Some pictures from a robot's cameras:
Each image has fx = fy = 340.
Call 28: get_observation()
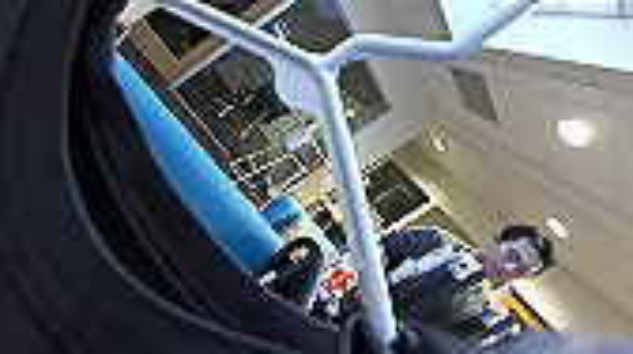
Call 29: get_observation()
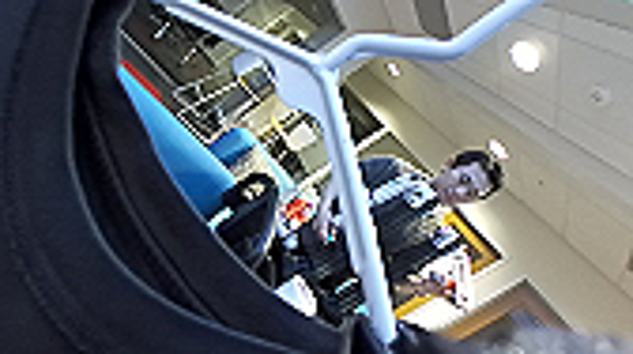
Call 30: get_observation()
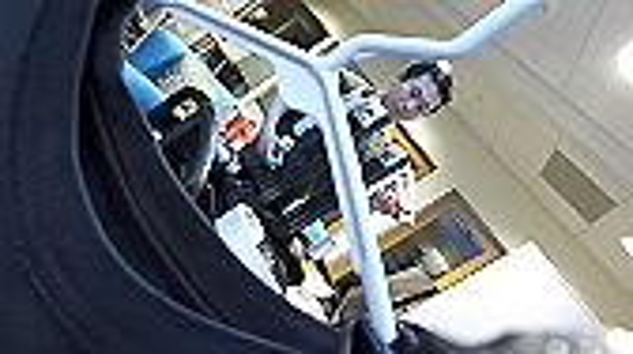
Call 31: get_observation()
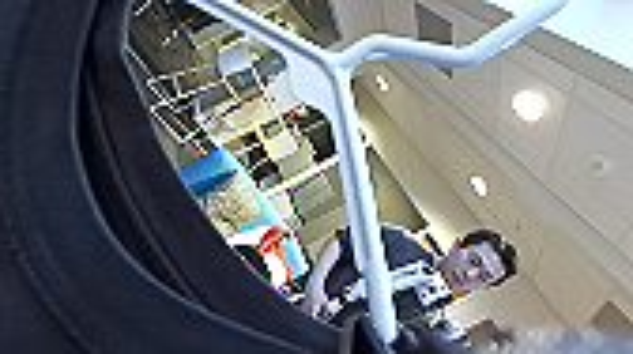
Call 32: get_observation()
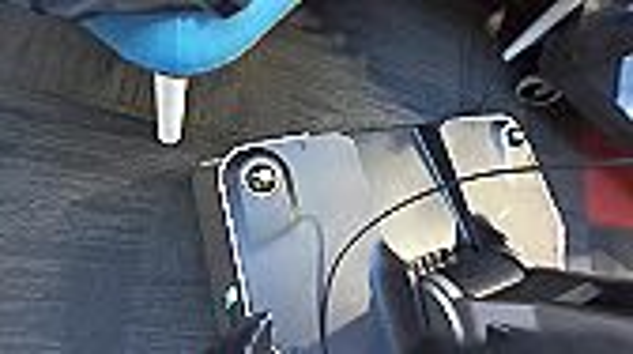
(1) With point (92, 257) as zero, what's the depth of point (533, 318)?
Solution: -0.3 m
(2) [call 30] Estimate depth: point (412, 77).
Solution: 1.1 m
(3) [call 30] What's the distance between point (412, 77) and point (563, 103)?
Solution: 1.8 m
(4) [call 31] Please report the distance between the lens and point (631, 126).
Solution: 1.7 m
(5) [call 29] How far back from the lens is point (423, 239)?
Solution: 1.3 m
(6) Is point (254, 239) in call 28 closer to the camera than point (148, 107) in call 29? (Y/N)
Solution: N
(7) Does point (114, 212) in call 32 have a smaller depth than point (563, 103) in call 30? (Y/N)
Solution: Y
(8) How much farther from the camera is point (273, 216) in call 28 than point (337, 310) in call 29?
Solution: 1.0 m
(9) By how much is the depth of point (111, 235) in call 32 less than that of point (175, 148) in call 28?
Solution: 0.5 m
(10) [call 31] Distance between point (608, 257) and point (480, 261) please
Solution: 1.8 m
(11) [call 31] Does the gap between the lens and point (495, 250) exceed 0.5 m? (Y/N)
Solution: Y
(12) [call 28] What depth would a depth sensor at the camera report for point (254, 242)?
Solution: 1.3 m
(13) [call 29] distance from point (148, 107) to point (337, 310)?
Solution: 1.0 m
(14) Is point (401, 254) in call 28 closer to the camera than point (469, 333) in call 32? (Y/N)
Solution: N
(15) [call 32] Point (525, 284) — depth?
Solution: 0.4 m
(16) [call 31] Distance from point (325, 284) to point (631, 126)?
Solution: 1.8 m
